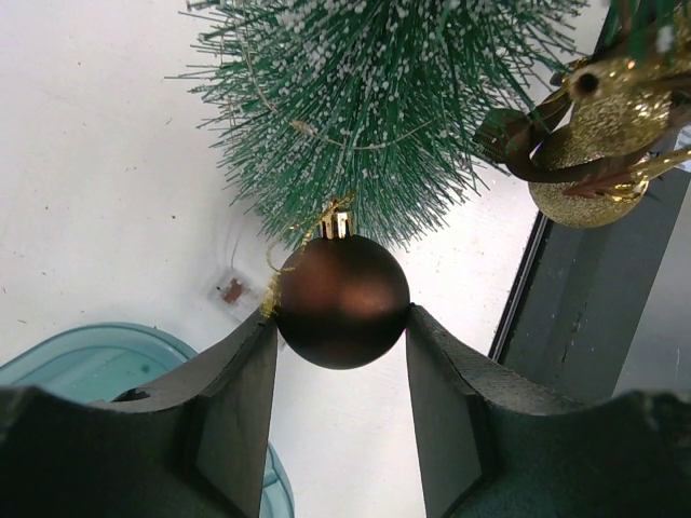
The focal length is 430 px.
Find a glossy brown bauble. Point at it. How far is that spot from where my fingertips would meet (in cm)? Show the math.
Where the fingertips would meet: at (343, 314), depth ≈ 14.9 cm
Glossy brown bauble: at (343, 301), depth ≈ 13.0 cm
Forward = object depth - fingertip depth = 13.0 - 14.9 = -1.9 cm
Right of the fingertips ≈ 0.0 cm
Down from the fingertips ≈ -0.6 cm
Distance = sqrt(forward^2 + right^2 + down^2) = sqrt((-1.9)^2 + 0.0^2 + (-0.6)^2) = 2.0 cm
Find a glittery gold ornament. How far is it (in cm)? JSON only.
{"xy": [588, 130], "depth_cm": 11.7}
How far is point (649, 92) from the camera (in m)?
0.103
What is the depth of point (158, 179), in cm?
36.3
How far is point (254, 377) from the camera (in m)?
0.102
